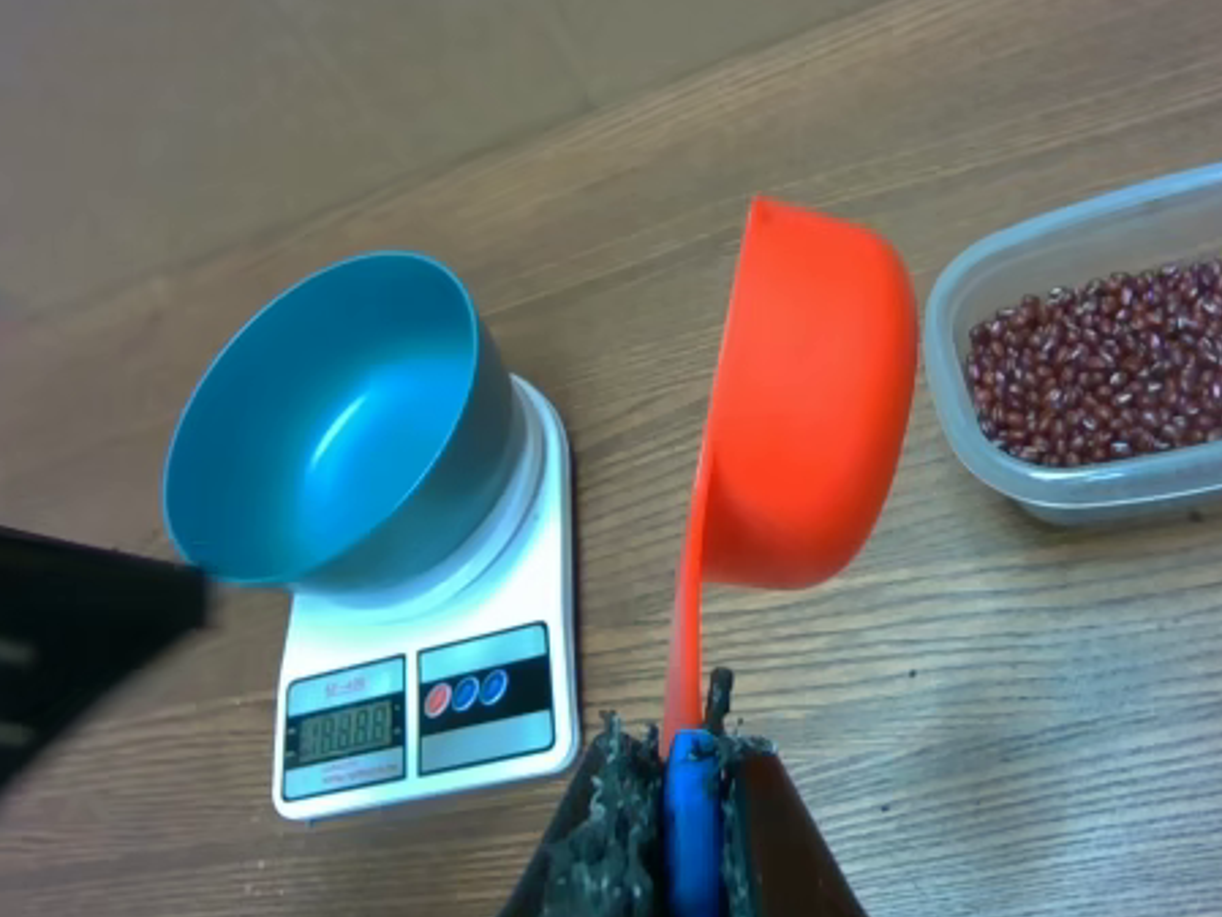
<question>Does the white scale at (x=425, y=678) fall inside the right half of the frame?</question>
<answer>No.</answer>
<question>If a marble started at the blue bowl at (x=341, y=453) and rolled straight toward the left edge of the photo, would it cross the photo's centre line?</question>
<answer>No.</answer>
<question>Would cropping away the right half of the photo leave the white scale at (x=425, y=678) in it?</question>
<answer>Yes.</answer>
